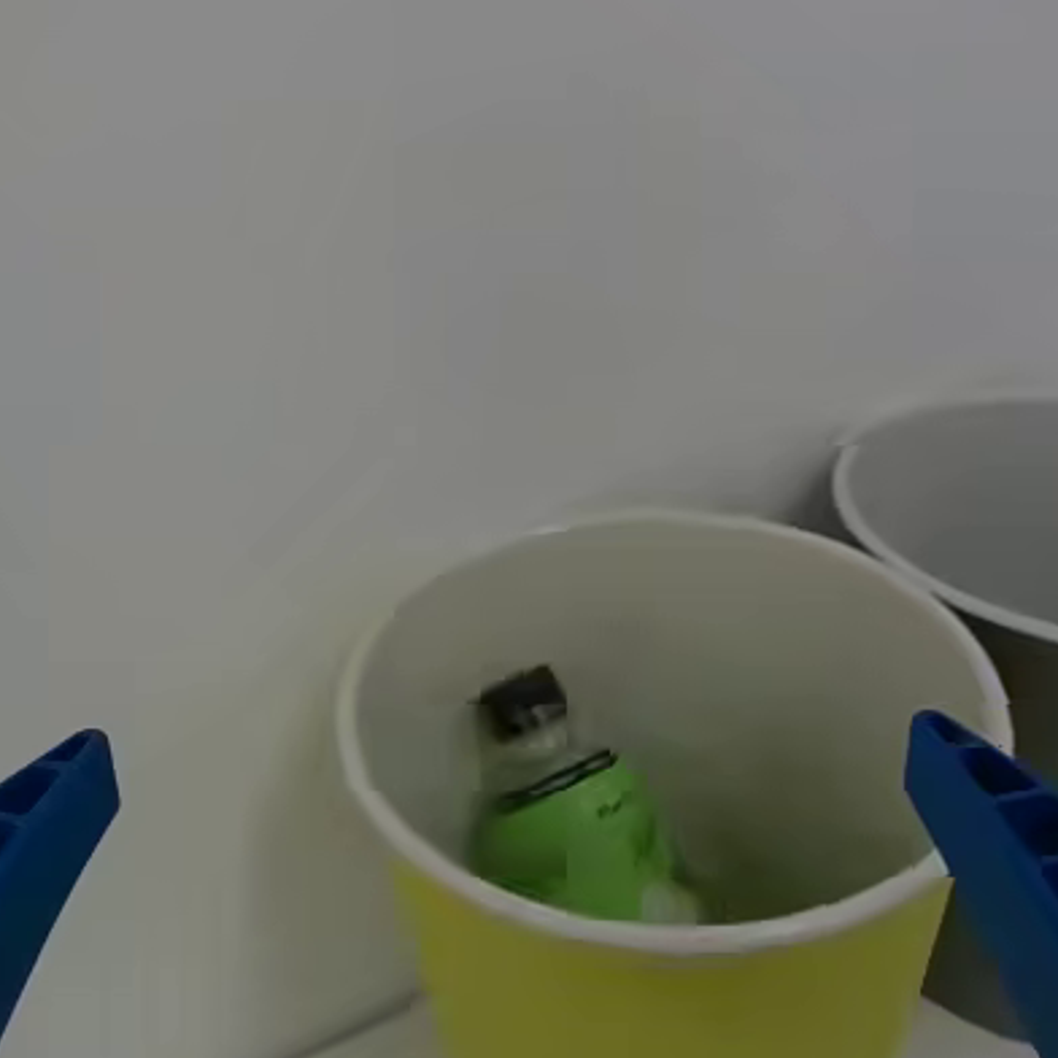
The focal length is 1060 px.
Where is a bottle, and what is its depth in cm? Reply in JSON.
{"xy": [549, 813], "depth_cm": 40.5}
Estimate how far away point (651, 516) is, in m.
0.429
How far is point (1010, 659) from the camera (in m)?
0.360
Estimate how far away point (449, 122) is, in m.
0.355
